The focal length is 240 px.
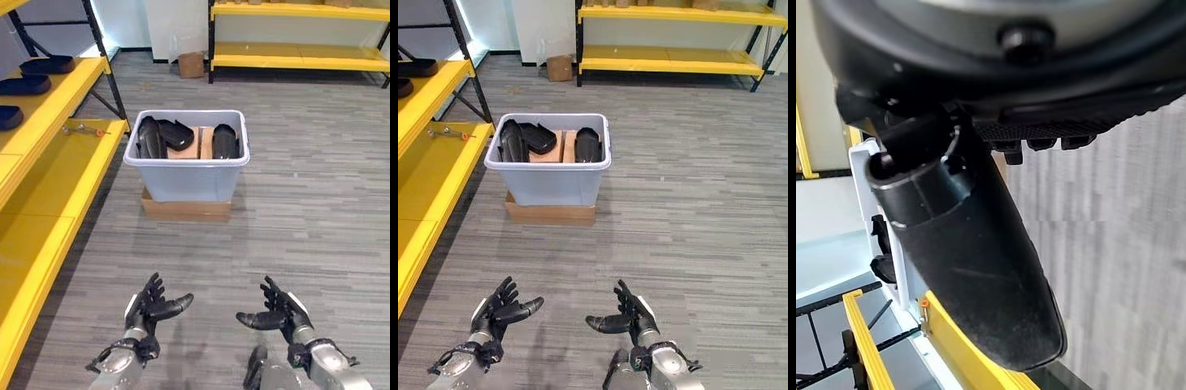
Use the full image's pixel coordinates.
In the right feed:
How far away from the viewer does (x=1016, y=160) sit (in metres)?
0.144

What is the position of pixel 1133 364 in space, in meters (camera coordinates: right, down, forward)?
(0.421, 0.502, 0.678)

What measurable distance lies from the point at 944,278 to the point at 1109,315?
82.9cm

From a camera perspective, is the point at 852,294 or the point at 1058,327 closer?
the point at 1058,327

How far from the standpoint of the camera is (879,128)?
0.065 m

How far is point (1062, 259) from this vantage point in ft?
2.769

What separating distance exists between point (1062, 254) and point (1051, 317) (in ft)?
2.635

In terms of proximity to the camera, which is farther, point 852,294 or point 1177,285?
point 852,294

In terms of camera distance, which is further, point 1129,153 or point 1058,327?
point 1129,153

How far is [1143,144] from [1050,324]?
611 millimetres

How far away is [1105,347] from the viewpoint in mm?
749

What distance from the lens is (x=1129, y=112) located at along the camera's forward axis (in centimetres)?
6.3

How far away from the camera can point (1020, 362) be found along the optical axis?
0.089 meters

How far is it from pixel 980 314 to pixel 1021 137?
0.201ft

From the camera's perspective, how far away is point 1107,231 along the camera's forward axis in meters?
0.683

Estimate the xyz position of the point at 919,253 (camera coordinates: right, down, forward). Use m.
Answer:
(-0.020, 0.017, 0.071)

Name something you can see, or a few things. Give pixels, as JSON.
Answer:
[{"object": "box", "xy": [862, 211]}]

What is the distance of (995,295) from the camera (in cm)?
7.7
